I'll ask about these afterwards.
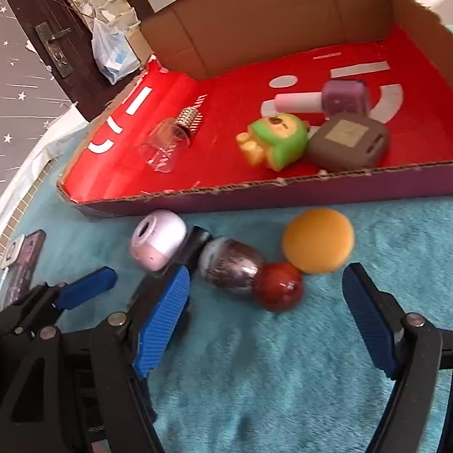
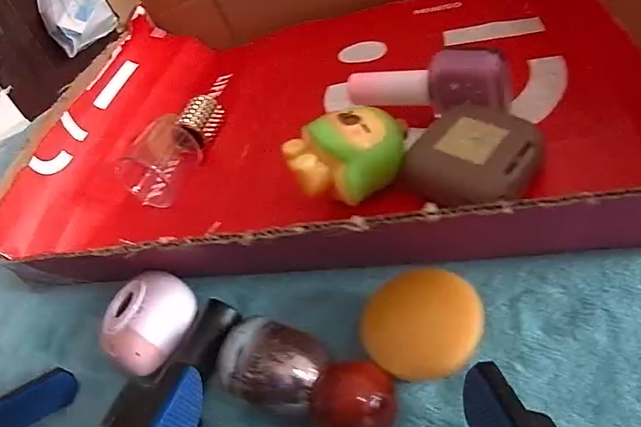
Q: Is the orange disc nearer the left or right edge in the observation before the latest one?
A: Right.
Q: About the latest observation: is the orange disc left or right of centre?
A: Right.
